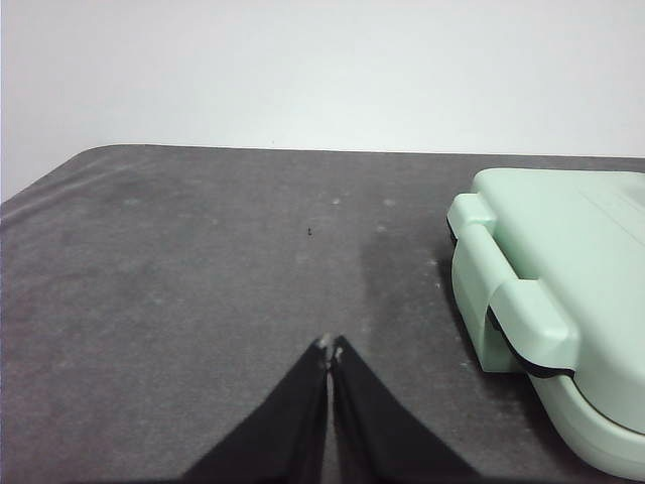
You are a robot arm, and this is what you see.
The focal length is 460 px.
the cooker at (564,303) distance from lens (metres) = 0.24
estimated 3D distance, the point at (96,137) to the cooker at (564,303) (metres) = 0.70
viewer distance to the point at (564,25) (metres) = 0.64
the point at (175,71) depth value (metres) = 0.66
